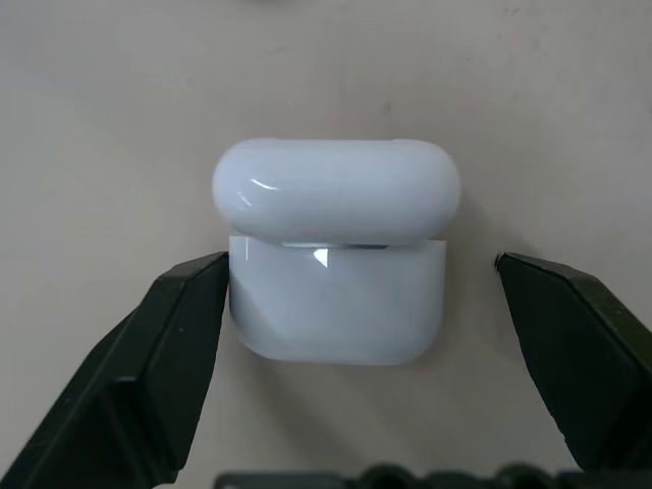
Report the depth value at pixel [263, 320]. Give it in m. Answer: roughly 0.087 m
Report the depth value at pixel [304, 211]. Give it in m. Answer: roughly 0.071 m
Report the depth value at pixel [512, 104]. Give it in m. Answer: roughly 0.100 m
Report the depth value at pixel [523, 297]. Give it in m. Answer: roughly 0.085 m
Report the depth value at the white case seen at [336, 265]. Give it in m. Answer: roughly 0.084 m
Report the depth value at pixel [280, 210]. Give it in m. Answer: roughly 0.072 m
